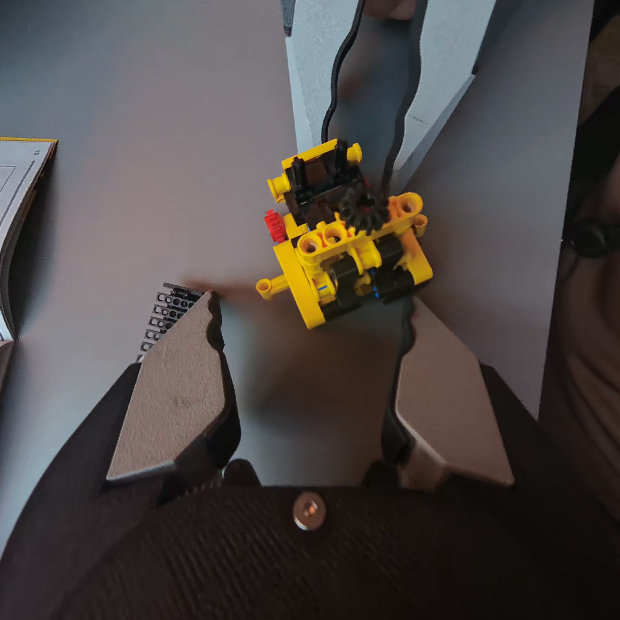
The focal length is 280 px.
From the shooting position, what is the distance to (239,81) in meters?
0.176

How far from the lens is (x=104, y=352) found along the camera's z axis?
14.6 centimetres

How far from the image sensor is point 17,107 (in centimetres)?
17.3

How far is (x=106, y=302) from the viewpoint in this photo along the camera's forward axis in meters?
0.151

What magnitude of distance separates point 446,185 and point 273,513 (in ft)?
0.593

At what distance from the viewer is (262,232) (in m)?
0.159

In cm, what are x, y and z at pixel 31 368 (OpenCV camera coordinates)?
(-14.4, 3.1, 14.5)

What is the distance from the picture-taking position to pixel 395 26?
18.3cm

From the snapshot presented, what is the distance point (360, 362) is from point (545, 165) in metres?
0.162

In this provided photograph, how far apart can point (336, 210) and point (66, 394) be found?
0.162m

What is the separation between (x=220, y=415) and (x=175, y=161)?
15.9 cm

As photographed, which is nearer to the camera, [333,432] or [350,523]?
[350,523]

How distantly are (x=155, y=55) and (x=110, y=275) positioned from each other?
0.470 ft

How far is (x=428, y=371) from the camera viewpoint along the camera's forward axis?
0.084m

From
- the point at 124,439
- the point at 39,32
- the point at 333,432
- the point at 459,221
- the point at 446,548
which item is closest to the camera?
the point at 446,548

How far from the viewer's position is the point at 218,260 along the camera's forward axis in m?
0.156

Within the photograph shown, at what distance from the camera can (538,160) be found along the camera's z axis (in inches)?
6.54

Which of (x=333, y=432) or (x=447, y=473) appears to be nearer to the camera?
(x=447, y=473)

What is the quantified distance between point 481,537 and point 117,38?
0.292m

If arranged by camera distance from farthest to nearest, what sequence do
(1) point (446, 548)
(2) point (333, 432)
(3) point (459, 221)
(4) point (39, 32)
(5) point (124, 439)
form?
(4) point (39, 32), (3) point (459, 221), (2) point (333, 432), (5) point (124, 439), (1) point (446, 548)

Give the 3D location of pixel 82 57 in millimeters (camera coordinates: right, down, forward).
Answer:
(-142, -157, 179)

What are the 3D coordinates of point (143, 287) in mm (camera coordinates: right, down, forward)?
(-91, -12, 153)

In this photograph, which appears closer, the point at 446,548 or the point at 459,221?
the point at 446,548
